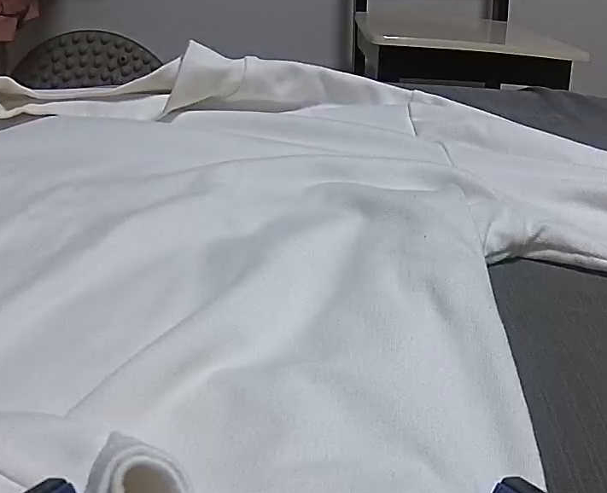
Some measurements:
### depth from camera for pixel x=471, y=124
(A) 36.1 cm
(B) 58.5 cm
A

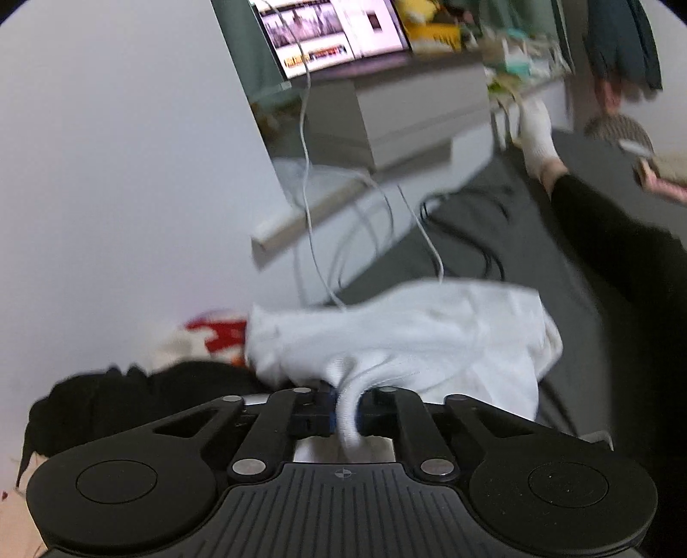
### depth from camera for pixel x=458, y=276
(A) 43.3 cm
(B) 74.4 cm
A

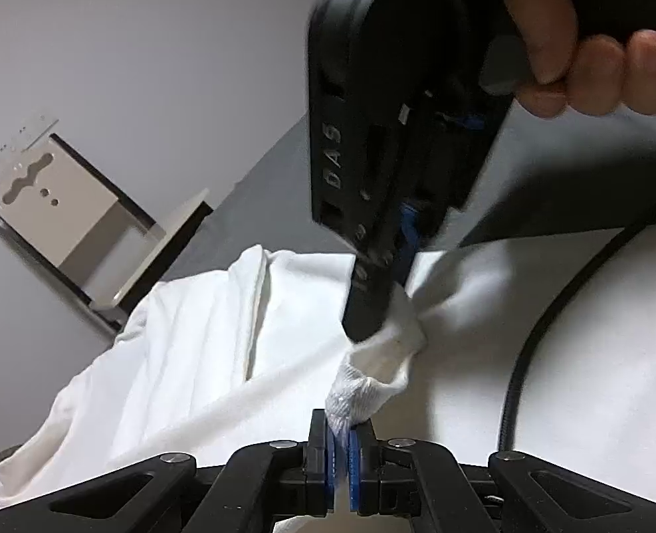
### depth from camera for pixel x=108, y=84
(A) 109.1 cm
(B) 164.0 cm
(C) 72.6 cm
B

